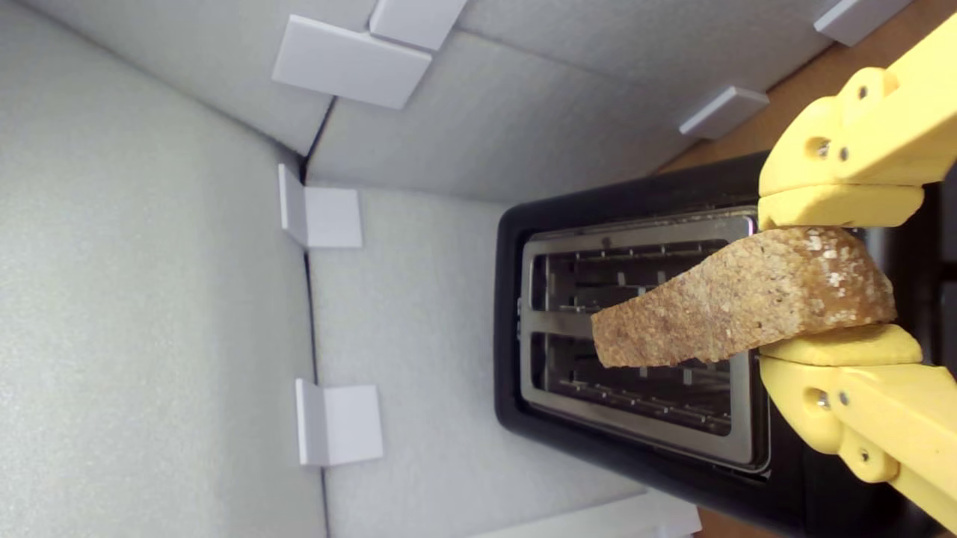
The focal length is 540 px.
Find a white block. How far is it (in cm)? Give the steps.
Position in the image: (333, 60)
Edges: (281, 46), (418, 82)
Apparent size = √((418 - 281)² + (82 - 46)²) = 142 px
True size ≈ 12.0 cm
Distance from the camera = focal length × true size / apparent size = 540 × 12.0 / 142 = 45.6 cm
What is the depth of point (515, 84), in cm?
53.5
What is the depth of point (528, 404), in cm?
56.4
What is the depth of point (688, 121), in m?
0.633
